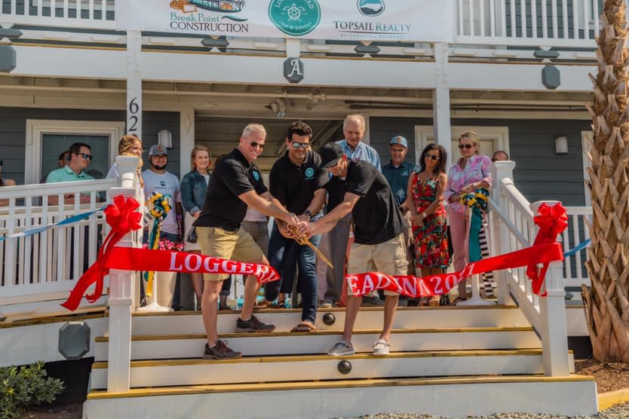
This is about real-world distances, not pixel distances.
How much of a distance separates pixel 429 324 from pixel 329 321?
0.90 m

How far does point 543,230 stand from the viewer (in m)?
5.15

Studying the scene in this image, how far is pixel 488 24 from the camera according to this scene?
10.1m

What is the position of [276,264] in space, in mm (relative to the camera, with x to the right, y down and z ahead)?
(-320, 466, 5560)

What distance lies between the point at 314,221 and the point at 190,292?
56.0 inches

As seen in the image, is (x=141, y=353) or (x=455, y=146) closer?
(x=141, y=353)

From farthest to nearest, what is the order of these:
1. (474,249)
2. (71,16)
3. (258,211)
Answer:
(71,16), (474,249), (258,211)

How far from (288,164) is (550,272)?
2.24 meters

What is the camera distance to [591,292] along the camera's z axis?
6.24 meters

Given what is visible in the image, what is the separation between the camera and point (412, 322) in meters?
5.77

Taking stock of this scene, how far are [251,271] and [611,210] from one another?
339cm

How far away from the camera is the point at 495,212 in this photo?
6114 mm

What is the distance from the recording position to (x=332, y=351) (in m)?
5.12

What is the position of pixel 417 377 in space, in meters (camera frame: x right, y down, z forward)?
(0.79, 1.29, 5.07)

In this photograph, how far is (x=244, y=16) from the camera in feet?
25.4

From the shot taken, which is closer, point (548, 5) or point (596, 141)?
point (596, 141)

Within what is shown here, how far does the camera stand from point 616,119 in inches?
236

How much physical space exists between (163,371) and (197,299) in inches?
51.3

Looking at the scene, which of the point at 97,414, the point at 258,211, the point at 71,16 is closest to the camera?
the point at 97,414

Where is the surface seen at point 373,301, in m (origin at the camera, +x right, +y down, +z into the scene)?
(0.55, 0.85, 6.17)

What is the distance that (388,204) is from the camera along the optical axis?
5281 millimetres

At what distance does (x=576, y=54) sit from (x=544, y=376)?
239 inches

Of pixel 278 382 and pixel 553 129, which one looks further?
pixel 553 129
